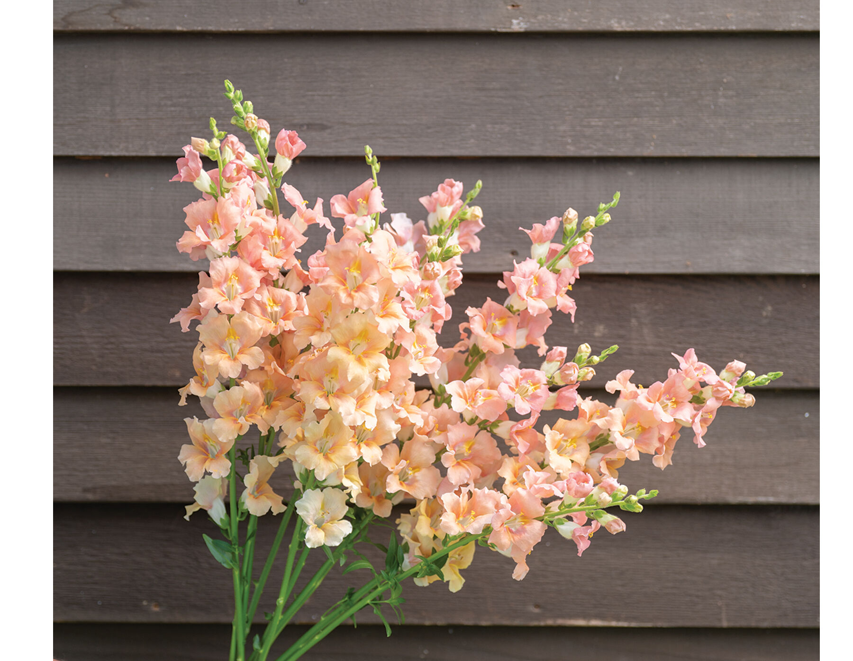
> Measure the width of the white flower at (324, 516) from the image.
A: 70 millimeters
B: 47 millimeters
C: 32 millimeters
B
> Camera distance of the white flower at (324, 516)?
A: 3214 millimeters
B: 1497 millimeters
C: 697 millimeters
D: 6903 millimeters
C
